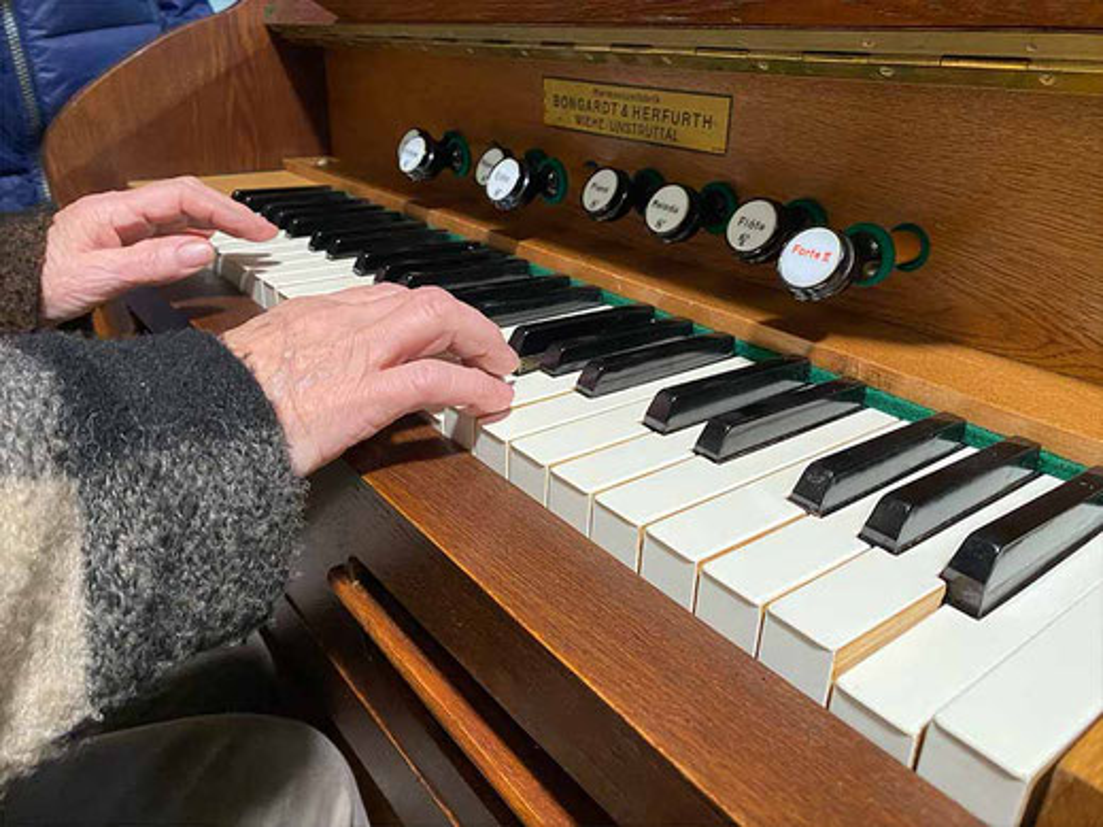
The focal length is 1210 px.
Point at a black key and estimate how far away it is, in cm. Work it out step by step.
Position in the image: (951, 494)
Edge pixels: (863, 538), (1038, 447)
Apparent span = sqrt((1038 - 863)^2 + (538 - 447)^2) = 197 px
Physical span: about 7.0 cm
Distance from the camera = focal length * physical span / apparent span = 1210 * 7.0 / 197 = 43.0 cm
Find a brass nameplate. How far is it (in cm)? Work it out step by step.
Position in the image: (638, 113)
Edge pixels: (545, 100), (725, 126)
Apparent span = sqrt((725 - 545)^2 + (126 - 100)^2) = 182 px
Physical span: about 10.1 cm
Distance from the camera = focal length * physical span / apparent span = 1210 * 10.1 / 182 = 67.1 cm
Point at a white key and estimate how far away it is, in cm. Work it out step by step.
Position in the image: (868, 602)
Edge pixels: (772, 668), (1055, 479)
Apparent span = sqrt((1055 - 772)^2 + (668 - 479)^2) = 340 px
Physical span: about 10.7 cm
Distance from the camera = focal length * physical span / apparent span = 1210 * 10.7 / 340 = 38.1 cm
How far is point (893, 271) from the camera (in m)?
0.564
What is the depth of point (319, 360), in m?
0.492
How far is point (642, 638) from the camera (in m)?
0.399
